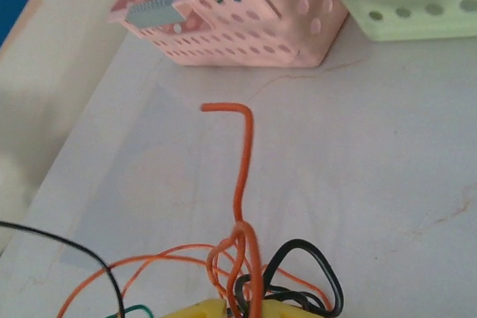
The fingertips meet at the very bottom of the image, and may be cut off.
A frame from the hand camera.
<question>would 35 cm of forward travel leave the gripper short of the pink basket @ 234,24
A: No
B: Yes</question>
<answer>A</answer>
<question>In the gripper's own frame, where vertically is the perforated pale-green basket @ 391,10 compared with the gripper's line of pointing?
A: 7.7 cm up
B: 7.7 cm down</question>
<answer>A</answer>
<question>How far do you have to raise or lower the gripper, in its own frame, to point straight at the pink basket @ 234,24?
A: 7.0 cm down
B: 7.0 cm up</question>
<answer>B</answer>
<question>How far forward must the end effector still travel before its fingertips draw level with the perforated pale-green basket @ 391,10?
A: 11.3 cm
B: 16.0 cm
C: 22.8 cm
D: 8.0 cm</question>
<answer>A</answer>
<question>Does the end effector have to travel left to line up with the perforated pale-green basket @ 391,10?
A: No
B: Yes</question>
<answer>A</answer>
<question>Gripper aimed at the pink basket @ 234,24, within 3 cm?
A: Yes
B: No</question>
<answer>B</answer>
